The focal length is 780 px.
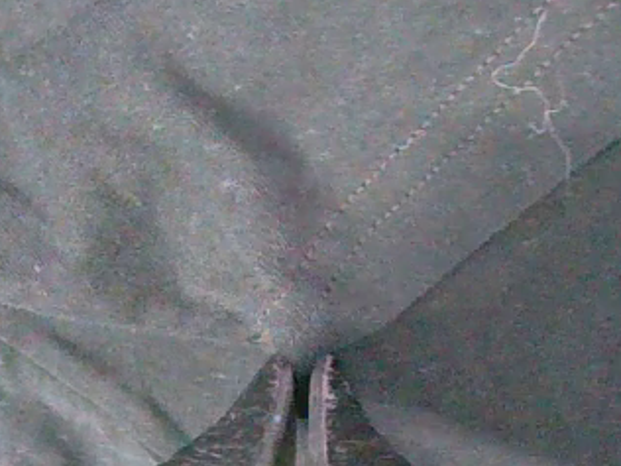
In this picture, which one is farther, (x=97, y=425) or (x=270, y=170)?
(x=97, y=425)

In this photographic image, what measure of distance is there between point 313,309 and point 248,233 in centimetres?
1.8

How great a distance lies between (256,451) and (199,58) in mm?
66

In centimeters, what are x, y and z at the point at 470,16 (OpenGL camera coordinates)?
(2.4, 3.2, -11.7)

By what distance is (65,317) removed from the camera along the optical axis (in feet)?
0.503

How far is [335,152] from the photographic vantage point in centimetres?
13.0

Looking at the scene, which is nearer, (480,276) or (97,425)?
(480,276)

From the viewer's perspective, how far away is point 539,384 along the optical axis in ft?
0.439

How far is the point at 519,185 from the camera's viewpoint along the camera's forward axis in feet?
0.405

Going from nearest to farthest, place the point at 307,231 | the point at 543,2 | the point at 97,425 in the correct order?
the point at 543,2 < the point at 307,231 < the point at 97,425

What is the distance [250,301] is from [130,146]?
35 millimetres

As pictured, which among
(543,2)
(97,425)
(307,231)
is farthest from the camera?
(97,425)

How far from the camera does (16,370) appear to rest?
0.163 metres

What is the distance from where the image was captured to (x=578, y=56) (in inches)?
4.49

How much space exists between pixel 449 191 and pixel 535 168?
0.014m

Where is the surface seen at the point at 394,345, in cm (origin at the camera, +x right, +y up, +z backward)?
(1.5, -2.0, -13.9)

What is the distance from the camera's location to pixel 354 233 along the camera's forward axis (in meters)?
0.133

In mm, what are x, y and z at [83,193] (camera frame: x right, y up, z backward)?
(-41, 7, -142)

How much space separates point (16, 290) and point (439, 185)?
84 mm

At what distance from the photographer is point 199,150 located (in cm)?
13.3

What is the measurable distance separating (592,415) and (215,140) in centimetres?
8.1

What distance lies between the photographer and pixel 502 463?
0.460ft

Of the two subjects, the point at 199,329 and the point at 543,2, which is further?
the point at 199,329
